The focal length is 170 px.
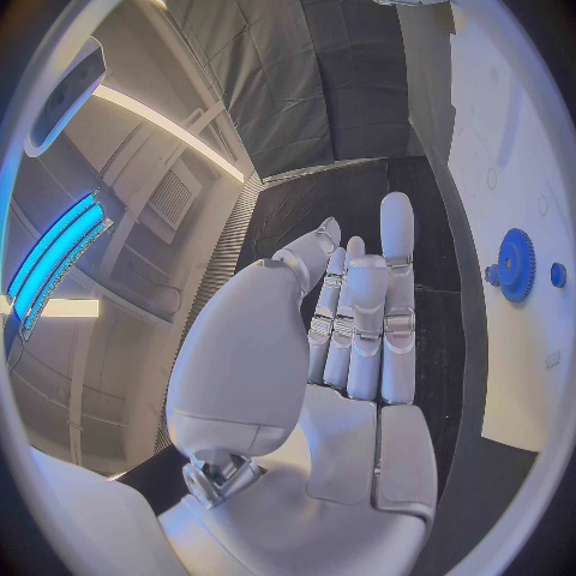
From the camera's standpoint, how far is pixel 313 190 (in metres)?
1.040

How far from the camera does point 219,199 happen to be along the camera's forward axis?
176.9 centimetres

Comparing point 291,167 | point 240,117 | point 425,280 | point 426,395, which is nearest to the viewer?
point 426,395

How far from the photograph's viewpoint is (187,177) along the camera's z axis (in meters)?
1.495

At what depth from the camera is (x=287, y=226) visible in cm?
101.9

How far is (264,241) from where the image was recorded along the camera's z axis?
1.063m

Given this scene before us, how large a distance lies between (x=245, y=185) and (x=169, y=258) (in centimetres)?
104.3

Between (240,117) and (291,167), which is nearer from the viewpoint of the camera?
(240,117)

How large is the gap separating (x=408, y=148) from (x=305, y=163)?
2.485 ft

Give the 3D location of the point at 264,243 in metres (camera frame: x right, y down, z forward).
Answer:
(-0.177, -0.250, 1.060)

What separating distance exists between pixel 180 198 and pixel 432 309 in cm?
226.9

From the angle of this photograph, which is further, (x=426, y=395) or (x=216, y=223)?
(x=216, y=223)

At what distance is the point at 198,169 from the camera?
5.298 ft

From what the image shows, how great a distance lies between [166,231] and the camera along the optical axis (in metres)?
1.409

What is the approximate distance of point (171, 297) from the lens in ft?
4.477

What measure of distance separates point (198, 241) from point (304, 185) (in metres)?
1.192

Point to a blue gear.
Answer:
(517, 265)

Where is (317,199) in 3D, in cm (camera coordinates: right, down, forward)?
(17.2, -47.0, 99.2)
